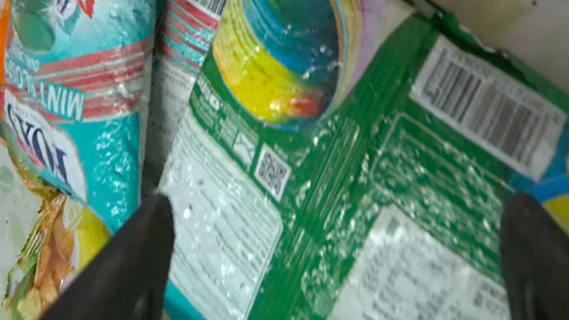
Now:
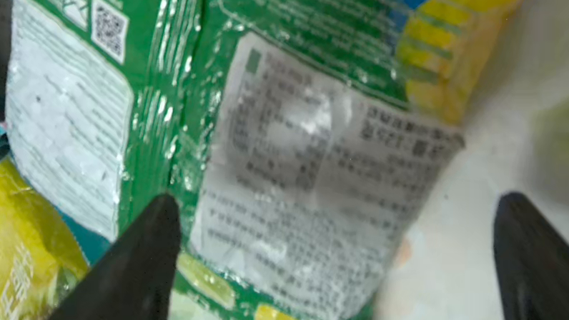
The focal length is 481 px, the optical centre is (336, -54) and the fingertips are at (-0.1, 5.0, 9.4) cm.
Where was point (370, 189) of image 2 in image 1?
out of view
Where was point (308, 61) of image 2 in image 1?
[437, 237]
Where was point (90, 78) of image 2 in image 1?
[244, 204]
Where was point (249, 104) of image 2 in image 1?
[383, 258]
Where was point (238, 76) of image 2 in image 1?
[378, 235]
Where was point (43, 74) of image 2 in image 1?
[200, 189]
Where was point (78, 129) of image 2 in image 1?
[226, 242]
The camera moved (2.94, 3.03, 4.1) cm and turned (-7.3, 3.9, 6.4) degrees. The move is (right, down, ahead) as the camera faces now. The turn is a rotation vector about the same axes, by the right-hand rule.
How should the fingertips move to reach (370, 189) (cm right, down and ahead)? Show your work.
In image 1: out of view, so can't triangulate
Estimated depth ≈ 9.8 cm
Right of the camera ≈ 0.7 cm
Down from the camera ≈ 4.6 cm
From the fingertips = (right, down, depth) - fingertips = (0.7, 4.6, 9.8) - (-0.1, 5.0, 9.4) = (0.8, -0.4, 0.4) cm
Between the fingers? maybe
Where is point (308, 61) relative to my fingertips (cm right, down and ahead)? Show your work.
In image 1: (437, 237)
Lens distortion: small
Without the rotation = (437, 237) rotated by (7.3, -3.9, -6.4) degrees = (424, 146)
Shift in x = 424 - 308 = 116 px
Pixels from centre = 424 - 336 = 88 px
Depth = (focal length · move right - pixels from centre · move ahead) / shift = (481 · 2.94 - 88 · 4.1) / 116 = (1414.14 - 360.8) / 116 = 1053.34 / 116 = 9.1 cm
Right of the camera ≈ -0.5 cm
Down from the camera ≈ 2.0 cm
From the fingertips = (right, down, depth) - fingertips = (-0.5, 2.0, 9.1) - (-0.1, 5.0, 9.4) = (-0.4, -3.0, -0.3) cm
Between the fingers? no
